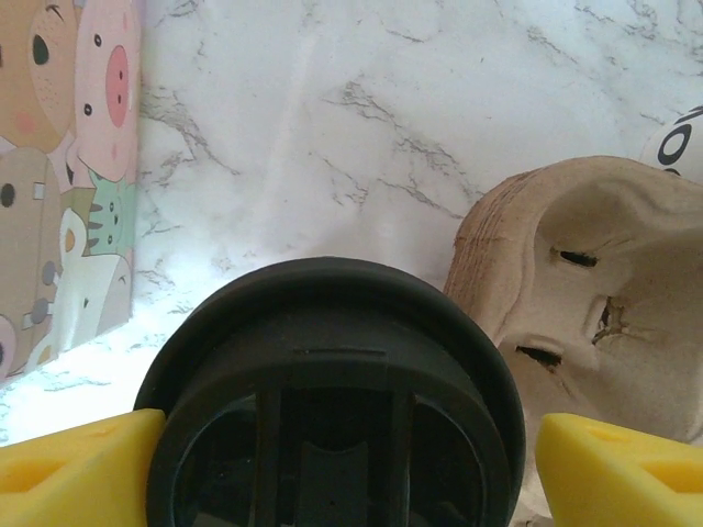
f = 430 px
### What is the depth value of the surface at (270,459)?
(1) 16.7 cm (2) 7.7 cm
(2)

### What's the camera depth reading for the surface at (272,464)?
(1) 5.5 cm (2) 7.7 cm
(2)

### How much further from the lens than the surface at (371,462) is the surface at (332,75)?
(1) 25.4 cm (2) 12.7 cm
(2)

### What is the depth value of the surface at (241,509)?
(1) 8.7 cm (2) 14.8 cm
(1)

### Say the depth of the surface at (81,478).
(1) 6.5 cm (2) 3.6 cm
(1)

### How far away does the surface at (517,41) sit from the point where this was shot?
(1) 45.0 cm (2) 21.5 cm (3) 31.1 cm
(2)

